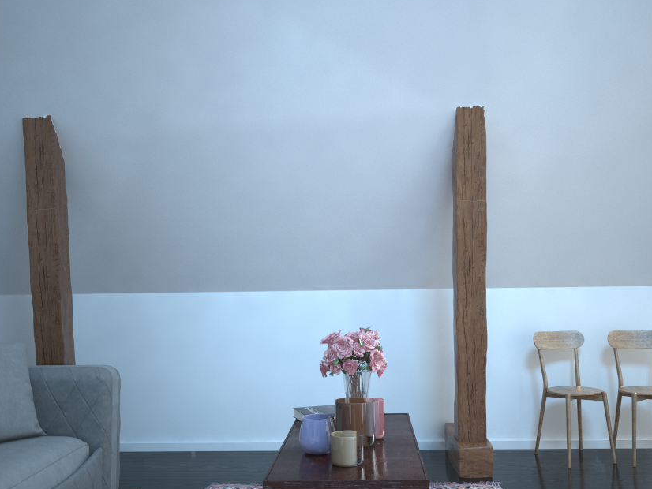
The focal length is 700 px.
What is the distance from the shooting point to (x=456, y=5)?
318 centimetres

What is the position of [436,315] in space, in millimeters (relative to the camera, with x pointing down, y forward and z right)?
(426, 4219, 670)

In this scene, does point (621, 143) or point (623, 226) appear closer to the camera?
point (621, 143)

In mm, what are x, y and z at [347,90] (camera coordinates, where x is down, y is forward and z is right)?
(-767, 3461, 108)

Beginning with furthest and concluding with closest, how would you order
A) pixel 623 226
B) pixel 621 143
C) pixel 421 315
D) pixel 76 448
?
1. pixel 421 315
2. pixel 623 226
3. pixel 621 143
4. pixel 76 448

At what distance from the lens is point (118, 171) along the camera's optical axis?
381 cm

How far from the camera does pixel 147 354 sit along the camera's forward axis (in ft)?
14.2

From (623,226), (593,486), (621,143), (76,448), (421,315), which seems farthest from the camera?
(421,315)

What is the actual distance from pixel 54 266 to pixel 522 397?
275cm

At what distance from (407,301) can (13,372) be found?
86.0 inches

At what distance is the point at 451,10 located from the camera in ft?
10.5

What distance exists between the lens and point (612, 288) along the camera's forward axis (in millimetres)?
4166

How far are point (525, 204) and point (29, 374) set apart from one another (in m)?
2.67

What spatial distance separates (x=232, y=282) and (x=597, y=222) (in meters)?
2.15

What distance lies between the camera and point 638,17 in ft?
10.4

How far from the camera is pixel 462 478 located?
3.55m

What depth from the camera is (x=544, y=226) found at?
3.92 metres

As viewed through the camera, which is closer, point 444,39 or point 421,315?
point 444,39

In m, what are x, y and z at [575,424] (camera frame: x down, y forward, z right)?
(1.07, 4.14, 1.48)

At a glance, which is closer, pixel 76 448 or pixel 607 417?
pixel 76 448

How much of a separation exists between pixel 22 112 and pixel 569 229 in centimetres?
300

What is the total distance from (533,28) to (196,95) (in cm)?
167

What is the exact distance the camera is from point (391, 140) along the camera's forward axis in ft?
11.9
